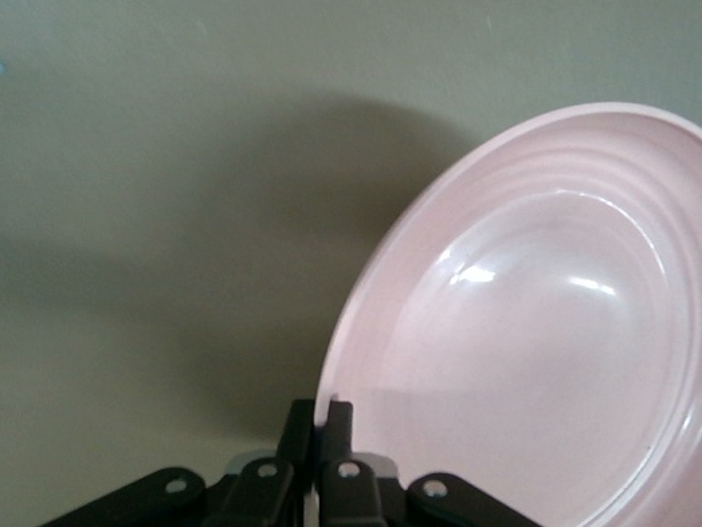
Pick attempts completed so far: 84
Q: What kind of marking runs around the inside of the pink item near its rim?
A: Concentric circular ridges
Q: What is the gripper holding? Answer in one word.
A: Plate
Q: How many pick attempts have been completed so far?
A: 84 pick attempts
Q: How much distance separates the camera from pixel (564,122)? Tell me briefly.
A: Maybe 150 mm.
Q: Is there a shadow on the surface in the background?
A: Yes, a dark shadow falls across the background surface.
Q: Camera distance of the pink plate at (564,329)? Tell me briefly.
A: Maybe 192 mm.
